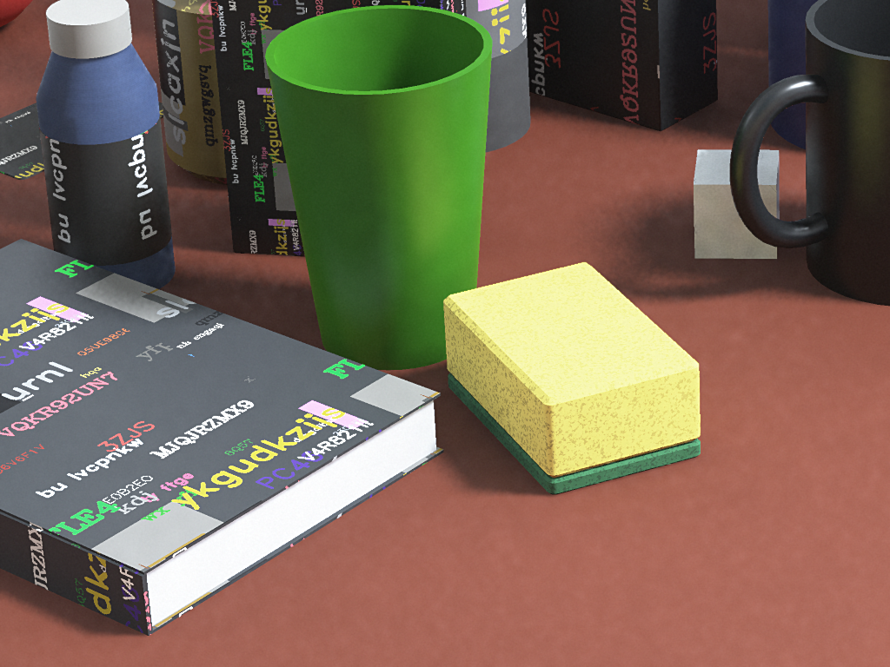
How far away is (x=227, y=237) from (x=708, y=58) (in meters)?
0.22

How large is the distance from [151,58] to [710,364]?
374 mm

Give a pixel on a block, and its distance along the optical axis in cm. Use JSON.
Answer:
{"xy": [720, 210], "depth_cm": 125.6}

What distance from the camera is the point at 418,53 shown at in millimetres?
1209

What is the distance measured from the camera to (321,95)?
3.755ft

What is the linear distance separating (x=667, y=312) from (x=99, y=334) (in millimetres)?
206

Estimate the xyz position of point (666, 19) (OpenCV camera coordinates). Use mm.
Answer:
(88, -125, 1350)

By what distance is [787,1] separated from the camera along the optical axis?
4.352 ft

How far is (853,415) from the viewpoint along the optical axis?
1.16 meters

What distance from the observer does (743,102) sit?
1390mm

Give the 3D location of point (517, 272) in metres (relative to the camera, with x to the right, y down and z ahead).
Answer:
(0.027, -0.023, 1.264)

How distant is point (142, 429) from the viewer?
1.12 metres

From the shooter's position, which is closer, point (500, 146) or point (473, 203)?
point (473, 203)

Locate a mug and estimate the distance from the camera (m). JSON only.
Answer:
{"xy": [833, 151], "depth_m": 1.211}

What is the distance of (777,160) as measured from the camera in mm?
1267

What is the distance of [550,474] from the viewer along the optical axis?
1114mm

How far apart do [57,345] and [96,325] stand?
0.73 inches

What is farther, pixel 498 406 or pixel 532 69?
pixel 532 69
